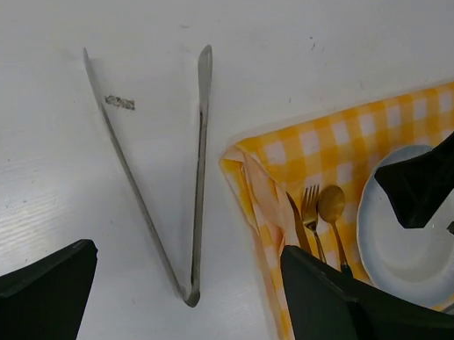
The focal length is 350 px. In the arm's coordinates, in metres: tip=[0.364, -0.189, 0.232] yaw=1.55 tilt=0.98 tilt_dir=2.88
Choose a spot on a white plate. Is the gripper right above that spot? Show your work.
White plate: at (420, 265)
Where the gripper would land: (123, 238)
Gap right in the image ≈ 0.386 m
Gap up in the image ≈ -0.035 m
Image right, in the arm's axes = (cos(yaw), sin(yaw)) = (cos(1.55), sin(1.55)) = (0.021, 1.000)
Image up, in the arm's axes = (-sin(yaw), cos(yaw)) = (-1.000, 0.021)
Move = gap right × image right + gap up × image up = 0.386 × (0.021, 1.000) + (-0.035) × (-1.000, 0.021) = (0.043, 0.385) m
Target = tip + move = (0.364, -0.189) + (0.043, 0.385) = (0.407, 0.196) m
Distance to move = √(0.043² + 0.385²) = 0.387 m
Lined up (within 0.02 m)? 0.387 ≥ 0.02, so no
